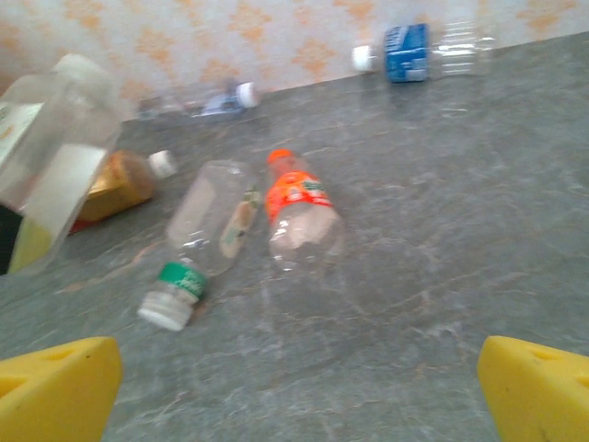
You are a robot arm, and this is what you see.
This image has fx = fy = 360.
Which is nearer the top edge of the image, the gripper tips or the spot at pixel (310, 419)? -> the gripper tips
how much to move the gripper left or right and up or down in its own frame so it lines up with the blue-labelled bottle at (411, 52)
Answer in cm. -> right by 13.3cm, then up by 6.3cm
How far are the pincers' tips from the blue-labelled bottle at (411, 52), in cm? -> 41.9cm
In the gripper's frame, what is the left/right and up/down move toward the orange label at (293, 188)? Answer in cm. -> left by 0.5cm, then down by 4.2cm
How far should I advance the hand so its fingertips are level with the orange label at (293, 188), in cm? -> 22.6cm
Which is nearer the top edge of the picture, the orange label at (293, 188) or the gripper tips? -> the orange label at (293, 188)
